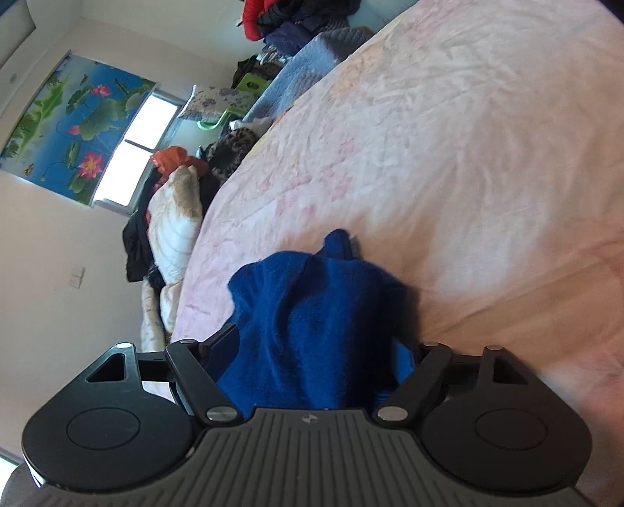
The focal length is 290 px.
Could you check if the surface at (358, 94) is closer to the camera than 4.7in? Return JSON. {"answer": false}
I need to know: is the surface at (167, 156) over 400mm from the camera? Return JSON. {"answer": true}
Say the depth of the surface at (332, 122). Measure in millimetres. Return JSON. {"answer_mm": 283}
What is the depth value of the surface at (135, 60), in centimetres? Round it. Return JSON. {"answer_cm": 180}
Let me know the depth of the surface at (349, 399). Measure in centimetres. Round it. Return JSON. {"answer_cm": 11}
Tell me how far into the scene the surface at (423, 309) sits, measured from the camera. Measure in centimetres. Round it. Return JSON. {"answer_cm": 13}
